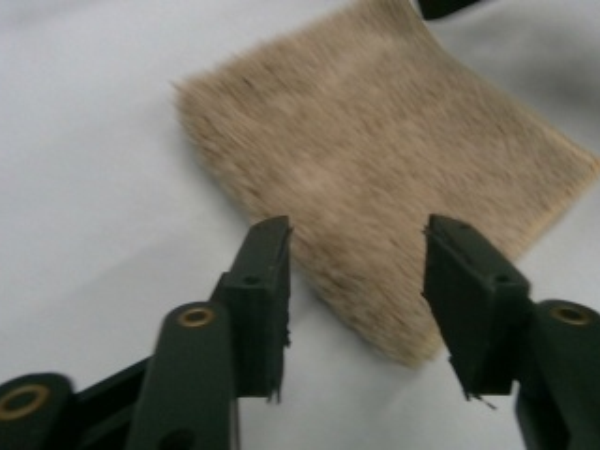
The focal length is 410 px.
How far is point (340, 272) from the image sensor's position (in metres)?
0.136

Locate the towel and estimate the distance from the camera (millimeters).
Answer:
[389, 141], 163 millimeters

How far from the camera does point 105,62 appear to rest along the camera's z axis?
17.5cm

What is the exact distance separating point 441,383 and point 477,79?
0.134 meters

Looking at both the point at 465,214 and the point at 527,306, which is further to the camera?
the point at 465,214

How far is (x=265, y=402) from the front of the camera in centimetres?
12.6

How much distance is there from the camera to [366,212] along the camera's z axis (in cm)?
14.7

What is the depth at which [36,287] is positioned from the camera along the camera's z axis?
0.131 meters

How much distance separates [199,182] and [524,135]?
0.138 m

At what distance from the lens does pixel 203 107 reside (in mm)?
156

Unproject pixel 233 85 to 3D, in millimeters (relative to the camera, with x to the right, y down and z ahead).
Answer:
(-26, -55, 161)

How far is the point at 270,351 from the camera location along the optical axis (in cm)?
7.3

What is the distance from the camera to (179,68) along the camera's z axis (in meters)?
0.180

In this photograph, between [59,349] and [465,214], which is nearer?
[59,349]

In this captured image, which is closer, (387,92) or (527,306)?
(527,306)

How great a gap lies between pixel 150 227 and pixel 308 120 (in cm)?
7.2

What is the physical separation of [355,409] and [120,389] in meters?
0.085

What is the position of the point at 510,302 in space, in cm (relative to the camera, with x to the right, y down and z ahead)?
(3.6, 1.3, 6.8)
